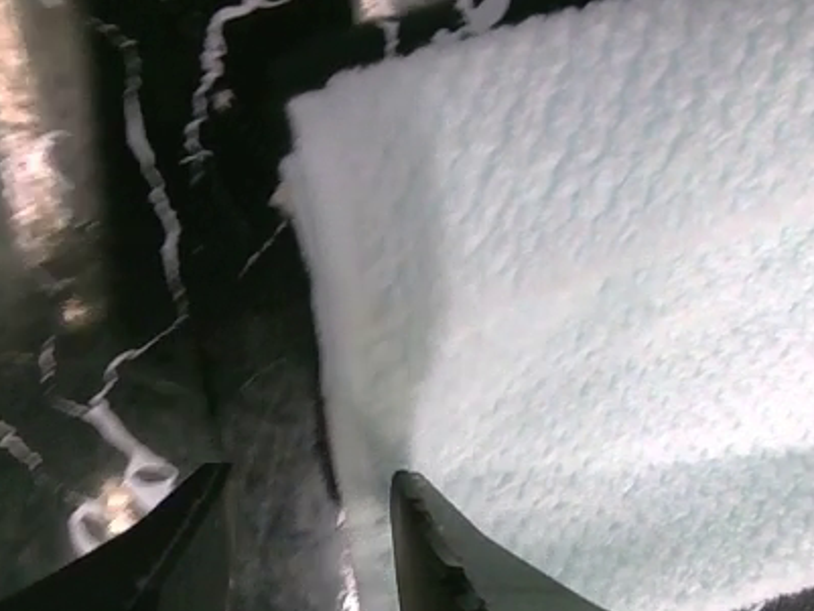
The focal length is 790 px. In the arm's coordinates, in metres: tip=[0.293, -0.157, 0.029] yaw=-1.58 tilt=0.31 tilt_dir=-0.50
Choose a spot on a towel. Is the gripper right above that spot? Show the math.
Towel: at (636, 244)
Going straight down, the gripper lands at: (301, 442)
Error right in the picture ≈ 0.060 m
Error up in the picture ≈ 0.044 m
Picture right, in the arm's axes = (cos(yaw), sin(yaw)) = (cos(-1.58), sin(-1.58)) = (-0.009, -1.000)
Picture up, in the arm's axes = (-sin(yaw), cos(yaw)) = (1.000, -0.009)
Move = error right · picture right + error up · picture up = 0.060 · (-0.009, -1.000) + 0.044 · (1.000, -0.009) = (0.043, -0.060) m
Goal = tip + move = (0.293, -0.157) + (0.043, -0.060) = (0.336, -0.217) m
Length of the move = √(0.043² + (-0.060)²) = 0.074 m
Lined up (within 0.02 m)? 0.074 ≥ 0.02, so no
